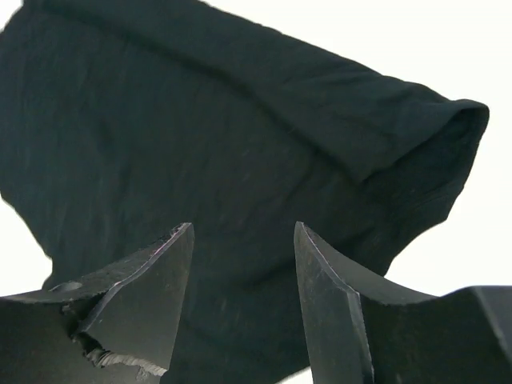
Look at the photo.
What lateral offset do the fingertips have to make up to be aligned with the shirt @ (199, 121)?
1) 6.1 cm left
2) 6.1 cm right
1) 6.1 cm left
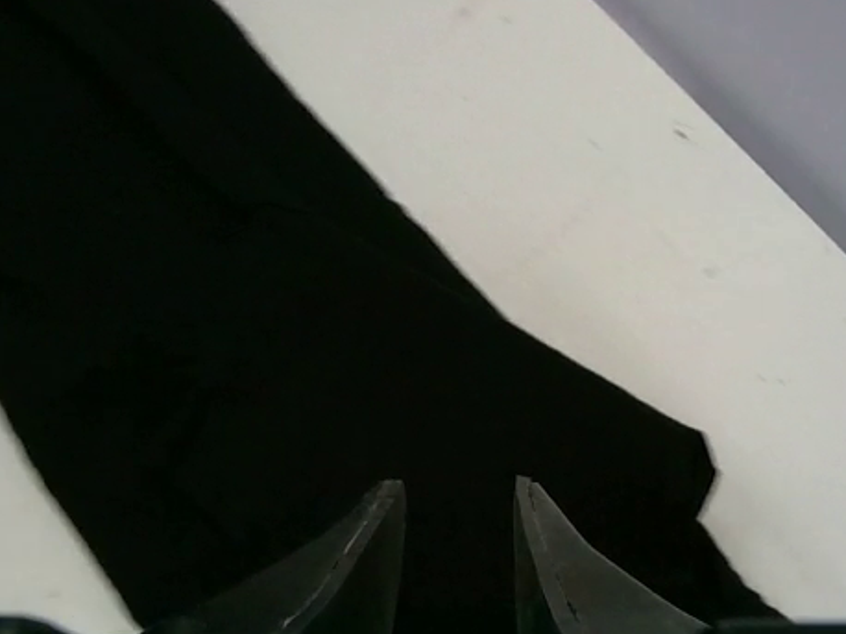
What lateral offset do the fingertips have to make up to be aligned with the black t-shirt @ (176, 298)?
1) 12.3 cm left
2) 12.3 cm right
1) 12.3 cm left
